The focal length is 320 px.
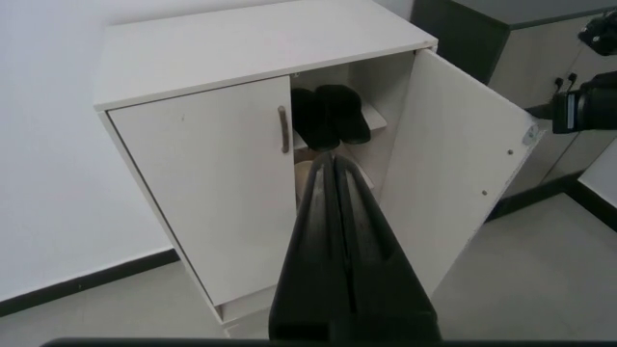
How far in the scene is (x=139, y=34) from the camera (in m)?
0.522

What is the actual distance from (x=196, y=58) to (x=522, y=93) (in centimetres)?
69.6

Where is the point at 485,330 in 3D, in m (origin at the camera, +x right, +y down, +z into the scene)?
(0.583, 0.505, 1.046)

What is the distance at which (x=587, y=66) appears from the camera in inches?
29.97

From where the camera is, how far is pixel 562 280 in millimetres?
1178

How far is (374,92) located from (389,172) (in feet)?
0.621

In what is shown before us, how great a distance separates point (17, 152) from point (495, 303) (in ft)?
4.645

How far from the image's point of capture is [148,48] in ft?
1.569

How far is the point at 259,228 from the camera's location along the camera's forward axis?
67.1 cm

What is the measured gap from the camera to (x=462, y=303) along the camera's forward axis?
1.088 meters

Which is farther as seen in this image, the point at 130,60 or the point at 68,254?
the point at 68,254

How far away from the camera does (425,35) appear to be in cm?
50.9

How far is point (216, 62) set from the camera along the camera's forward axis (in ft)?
1.457

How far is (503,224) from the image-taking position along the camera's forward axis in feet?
4.275

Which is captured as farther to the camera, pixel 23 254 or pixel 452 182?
pixel 23 254

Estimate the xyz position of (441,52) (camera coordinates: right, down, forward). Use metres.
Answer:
(0.301, -0.284, 0.723)

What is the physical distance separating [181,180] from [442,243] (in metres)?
0.547

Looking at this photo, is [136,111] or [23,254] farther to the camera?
[23,254]

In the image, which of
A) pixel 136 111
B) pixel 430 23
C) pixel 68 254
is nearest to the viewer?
pixel 136 111

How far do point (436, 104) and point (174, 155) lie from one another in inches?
17.19

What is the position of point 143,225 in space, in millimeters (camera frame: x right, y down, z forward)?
(-479, 139, 919)

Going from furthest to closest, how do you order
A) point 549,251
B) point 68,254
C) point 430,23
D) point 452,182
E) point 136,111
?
point 549,251, point 68,254, point 430,23, point 452,182, point 136,111

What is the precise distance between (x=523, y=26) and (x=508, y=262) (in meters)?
0.935
